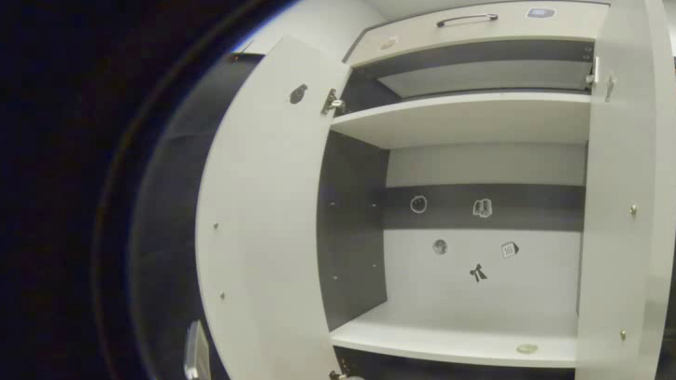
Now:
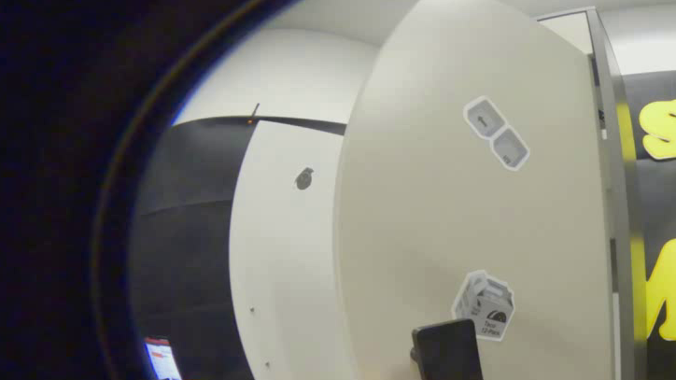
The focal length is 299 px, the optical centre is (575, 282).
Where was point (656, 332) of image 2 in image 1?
hidden
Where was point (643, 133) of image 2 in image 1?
hidden
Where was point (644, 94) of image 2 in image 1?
hidden
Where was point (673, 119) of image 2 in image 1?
hidden
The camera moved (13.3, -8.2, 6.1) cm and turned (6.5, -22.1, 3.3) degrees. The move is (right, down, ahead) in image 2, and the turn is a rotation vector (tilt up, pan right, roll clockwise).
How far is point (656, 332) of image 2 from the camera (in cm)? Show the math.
Match in image 1: hidden, so can't triangulate
Depth by eye: about 81.9 cm
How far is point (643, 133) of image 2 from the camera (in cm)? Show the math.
Match in image 1: hidden, so can't triangulate
Depth by eye: about 80.1 cm
